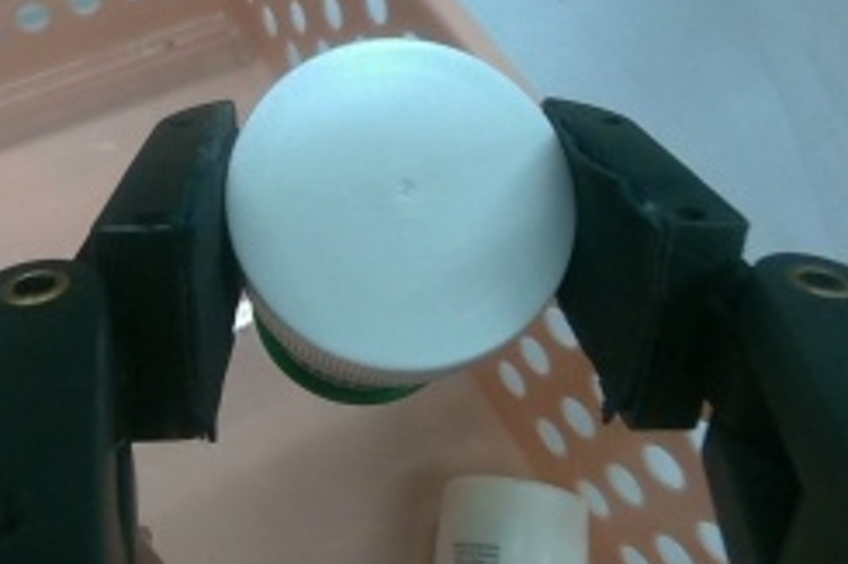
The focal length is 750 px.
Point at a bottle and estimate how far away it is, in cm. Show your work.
Position in the image: (507, 562)
Endpoints: (434, 550), (586, 550)
Size in pixels = 586 - 434 = 152 px
Physical size ~ 3.0 cm
Depth = focal length * physical size / size in pixels = 750 * 3.0 / 152 = 14.8 cm
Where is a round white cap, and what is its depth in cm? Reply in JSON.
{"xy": [403, 202], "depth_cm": 7.8}
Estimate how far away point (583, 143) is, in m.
0.09
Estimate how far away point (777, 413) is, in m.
0.07
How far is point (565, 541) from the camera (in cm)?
14.6
